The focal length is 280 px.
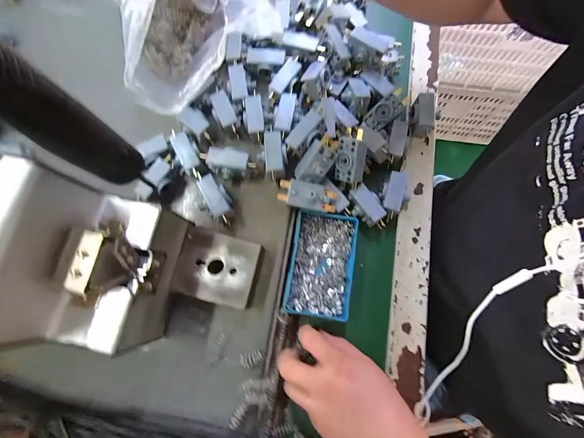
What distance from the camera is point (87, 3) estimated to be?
0.42 meters

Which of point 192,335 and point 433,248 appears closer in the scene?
point 192,335

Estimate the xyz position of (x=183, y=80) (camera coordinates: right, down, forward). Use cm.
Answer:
(-11.9, -15.3, 31.0)

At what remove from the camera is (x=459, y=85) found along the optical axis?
838 mm

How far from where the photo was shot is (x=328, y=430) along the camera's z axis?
25.1 centimetres

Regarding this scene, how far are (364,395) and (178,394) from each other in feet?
0.61

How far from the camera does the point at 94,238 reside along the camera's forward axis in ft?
0.72

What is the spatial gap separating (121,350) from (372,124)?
0.36 m

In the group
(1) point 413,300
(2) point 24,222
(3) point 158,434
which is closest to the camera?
(2) point 24,222

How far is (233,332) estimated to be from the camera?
29.0 cm

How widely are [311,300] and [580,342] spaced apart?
21.3 centimetres

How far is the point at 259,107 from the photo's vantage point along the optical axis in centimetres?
33.1

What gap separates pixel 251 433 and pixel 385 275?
0.21 meters

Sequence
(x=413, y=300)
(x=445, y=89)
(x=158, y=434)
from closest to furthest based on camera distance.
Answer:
(x=158, y=434) < (x=413, y=300) < (x=445, y=89)

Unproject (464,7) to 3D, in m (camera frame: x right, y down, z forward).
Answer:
(0.172, -0.210, 0.280)

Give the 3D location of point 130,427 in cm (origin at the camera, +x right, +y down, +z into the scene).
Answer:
(-15.1, 19.4, 26.2)

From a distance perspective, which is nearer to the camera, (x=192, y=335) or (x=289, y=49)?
(x=192, y=335)

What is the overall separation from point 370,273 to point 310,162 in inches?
5.94

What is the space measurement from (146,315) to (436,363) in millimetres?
335

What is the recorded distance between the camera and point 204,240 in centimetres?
29.6

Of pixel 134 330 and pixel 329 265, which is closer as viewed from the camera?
pixel 134 330

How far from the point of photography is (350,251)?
331 millimetres

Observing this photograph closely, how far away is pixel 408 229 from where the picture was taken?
1.118 ft
